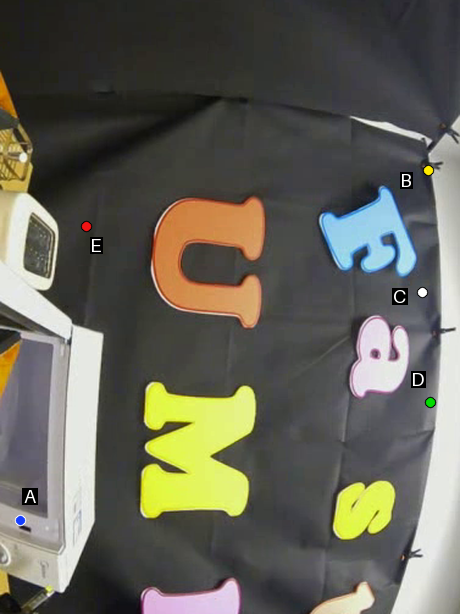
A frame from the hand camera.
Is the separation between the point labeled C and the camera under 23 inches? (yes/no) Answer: no
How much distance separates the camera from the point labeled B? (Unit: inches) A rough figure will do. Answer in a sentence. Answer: From the lens, the point labeled B is about 45 inches away.
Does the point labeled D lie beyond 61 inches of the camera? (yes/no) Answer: no
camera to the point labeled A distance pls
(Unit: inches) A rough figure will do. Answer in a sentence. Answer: The point labeled A appears at a camera distance of 17 inches.
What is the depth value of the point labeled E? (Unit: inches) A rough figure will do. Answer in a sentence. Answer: The depth of the point labeled E is 33 inches.
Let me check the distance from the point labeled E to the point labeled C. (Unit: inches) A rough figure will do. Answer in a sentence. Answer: From the point labeled E to the point labeled C it is 44 inches.
